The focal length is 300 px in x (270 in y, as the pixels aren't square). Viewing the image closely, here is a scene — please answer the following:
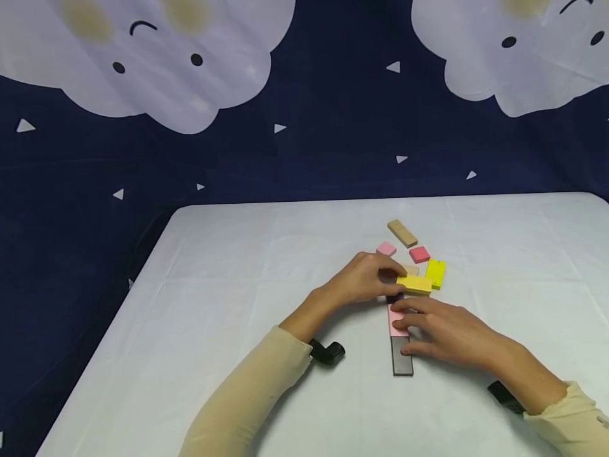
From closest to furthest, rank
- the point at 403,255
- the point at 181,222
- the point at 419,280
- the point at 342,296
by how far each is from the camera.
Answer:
the point at 342,296 → the point at 419,280 → the point at 403,255 → the point at 181,222

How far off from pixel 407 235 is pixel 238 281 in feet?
1.18

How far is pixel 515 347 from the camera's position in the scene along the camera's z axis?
34.7 cm

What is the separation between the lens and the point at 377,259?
0.47 m

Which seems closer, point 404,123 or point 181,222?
point 404,123

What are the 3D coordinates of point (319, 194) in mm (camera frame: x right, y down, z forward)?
(38, -90, 724)

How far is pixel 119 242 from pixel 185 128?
1.029 feet

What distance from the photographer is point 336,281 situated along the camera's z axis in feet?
1.55

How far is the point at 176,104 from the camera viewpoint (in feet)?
1.83

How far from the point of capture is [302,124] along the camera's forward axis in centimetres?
56.9

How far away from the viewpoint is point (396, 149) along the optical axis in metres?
0.60

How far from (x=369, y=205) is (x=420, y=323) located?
13.99 inches

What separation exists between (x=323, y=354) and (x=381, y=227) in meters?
0.32

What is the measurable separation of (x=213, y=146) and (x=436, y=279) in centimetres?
52.9

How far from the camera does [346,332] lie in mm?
503

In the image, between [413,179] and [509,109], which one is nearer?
[509,109]

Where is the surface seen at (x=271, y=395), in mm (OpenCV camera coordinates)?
(-41, 236, 386)

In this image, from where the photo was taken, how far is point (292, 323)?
43.7cm

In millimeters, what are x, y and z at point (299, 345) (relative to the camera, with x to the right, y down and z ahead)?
(-6, 176, 409)

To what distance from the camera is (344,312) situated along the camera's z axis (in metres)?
0.53

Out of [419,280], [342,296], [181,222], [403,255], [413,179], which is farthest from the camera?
[181,222]

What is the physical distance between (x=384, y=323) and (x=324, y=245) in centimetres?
21.5

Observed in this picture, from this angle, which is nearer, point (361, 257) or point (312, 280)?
point (361, 257)
